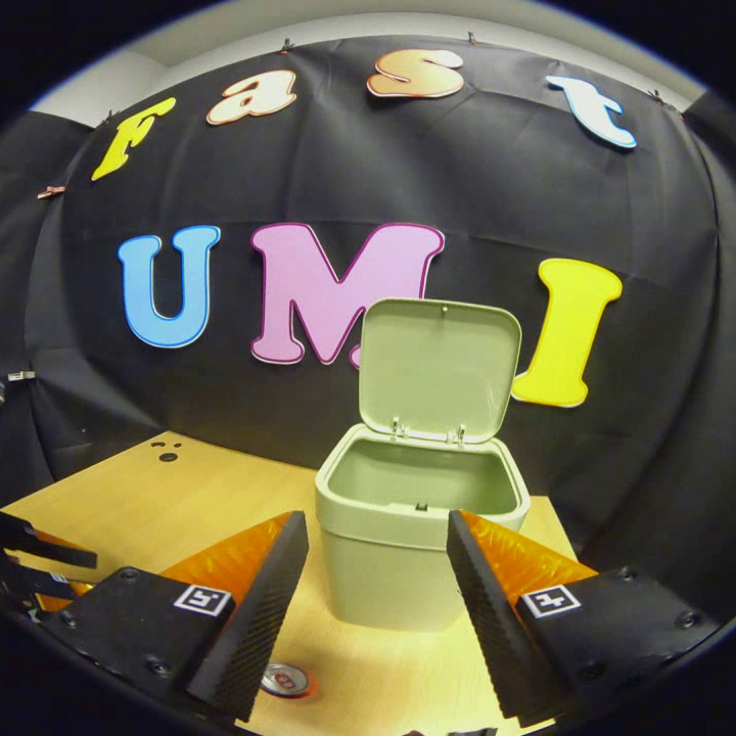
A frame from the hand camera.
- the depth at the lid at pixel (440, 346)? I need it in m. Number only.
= 0.387
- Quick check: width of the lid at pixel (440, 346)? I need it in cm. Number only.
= 19.2
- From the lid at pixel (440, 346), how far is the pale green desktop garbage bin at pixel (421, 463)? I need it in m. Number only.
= 0.187
